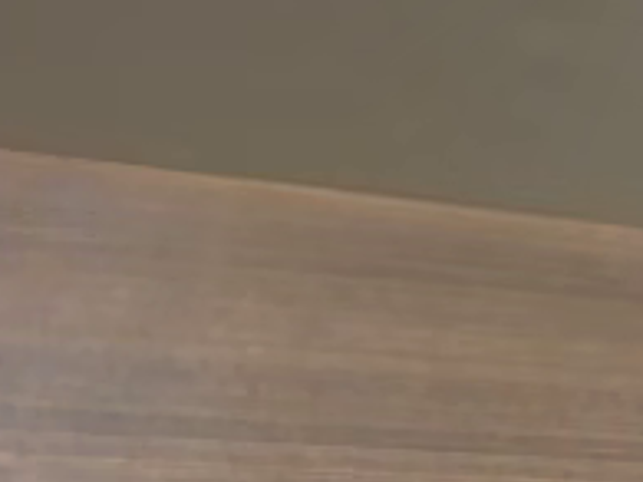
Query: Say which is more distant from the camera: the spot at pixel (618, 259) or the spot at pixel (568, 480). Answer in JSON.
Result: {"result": "spot at pixel (618, 259)"}
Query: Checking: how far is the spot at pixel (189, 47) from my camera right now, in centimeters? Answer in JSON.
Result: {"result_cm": 60.4}
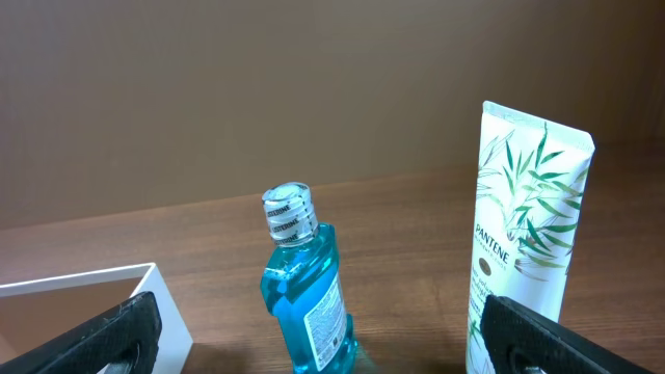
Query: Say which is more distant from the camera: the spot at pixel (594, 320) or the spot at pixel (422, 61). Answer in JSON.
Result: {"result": "spot at pixel (422, 61)"}
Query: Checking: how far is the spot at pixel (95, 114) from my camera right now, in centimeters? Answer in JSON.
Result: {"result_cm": 58.5}
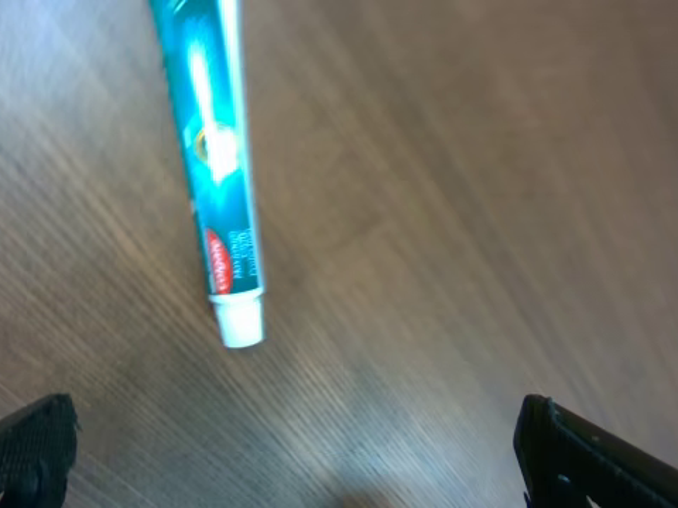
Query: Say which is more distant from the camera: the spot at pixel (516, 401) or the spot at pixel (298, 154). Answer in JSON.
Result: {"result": "spot at pixel (516, 401)"}
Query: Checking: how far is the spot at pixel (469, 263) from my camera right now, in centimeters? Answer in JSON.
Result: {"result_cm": 24.1}
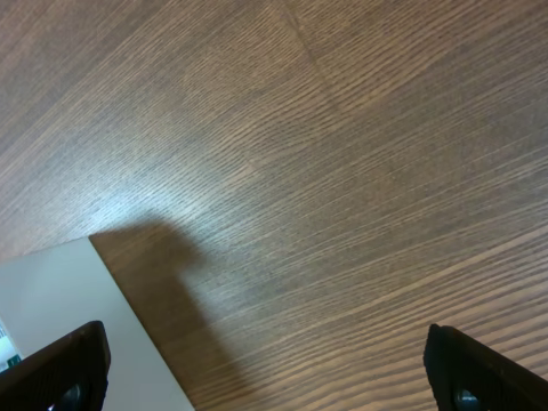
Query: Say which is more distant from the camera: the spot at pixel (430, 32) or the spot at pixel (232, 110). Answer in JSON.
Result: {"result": "spot at pixel (232, 110)"}
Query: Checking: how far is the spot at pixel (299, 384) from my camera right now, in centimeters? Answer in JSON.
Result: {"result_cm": 29.4}
